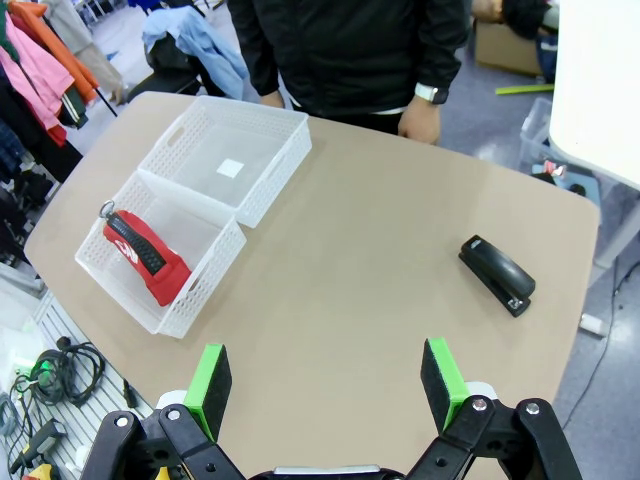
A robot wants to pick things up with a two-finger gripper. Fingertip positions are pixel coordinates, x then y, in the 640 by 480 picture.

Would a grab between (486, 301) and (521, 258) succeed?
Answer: Yes

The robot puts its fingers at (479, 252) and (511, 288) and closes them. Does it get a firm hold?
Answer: No

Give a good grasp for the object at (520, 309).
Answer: [[479, 288], [515, 257]]

